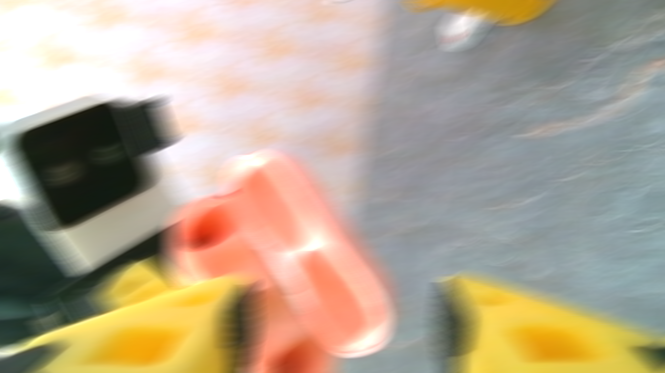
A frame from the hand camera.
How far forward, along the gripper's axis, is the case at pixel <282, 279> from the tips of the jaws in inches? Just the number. 1.0
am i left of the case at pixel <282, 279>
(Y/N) N
